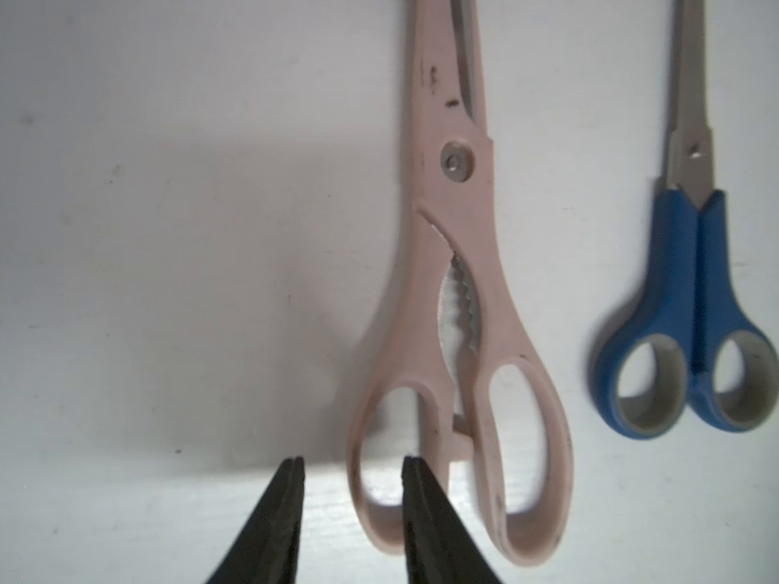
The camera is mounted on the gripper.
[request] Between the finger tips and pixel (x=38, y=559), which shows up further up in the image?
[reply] The finger tips.
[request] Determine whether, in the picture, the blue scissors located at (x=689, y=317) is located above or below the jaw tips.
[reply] Above.
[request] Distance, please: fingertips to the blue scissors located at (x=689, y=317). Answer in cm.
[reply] 11.8 centimetres.
